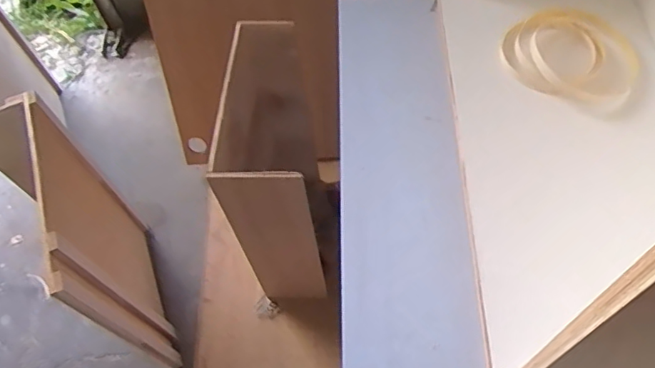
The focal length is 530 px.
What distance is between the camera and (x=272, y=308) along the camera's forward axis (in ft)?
4.964

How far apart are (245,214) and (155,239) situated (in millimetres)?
724

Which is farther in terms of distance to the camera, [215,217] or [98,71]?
[98,71]

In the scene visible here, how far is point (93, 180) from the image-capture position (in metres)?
1.540

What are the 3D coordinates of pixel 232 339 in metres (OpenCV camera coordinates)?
(-0.269, 0.440, 1.490)

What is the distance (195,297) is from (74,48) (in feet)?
4.043

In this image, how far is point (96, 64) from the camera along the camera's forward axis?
6.930 feet

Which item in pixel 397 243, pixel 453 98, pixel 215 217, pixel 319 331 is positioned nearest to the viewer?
pixel 397 243

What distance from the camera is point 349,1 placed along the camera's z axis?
102.4 centimetres

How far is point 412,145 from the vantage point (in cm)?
88.4

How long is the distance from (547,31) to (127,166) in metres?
1.579

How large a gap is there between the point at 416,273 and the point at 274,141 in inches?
29.94

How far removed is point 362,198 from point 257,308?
30.73 inches

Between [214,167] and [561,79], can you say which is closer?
[561,79]

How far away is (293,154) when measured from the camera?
4.832 ft

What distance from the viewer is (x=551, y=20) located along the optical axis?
0.908 meters

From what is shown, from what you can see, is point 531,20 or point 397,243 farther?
point 531,20

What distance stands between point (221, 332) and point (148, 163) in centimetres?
80.4

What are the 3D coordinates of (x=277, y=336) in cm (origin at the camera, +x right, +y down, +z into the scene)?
(-13.9, 42.7, 147.7)

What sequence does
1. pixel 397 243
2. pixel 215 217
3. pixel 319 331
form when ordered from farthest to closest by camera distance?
pixel 215 217 > pixel 319 331 > pixel 397 243

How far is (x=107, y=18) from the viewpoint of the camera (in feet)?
7.143

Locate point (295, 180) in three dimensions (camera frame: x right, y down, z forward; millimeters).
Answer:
(-62, -6, 1009)

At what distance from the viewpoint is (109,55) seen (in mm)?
2157
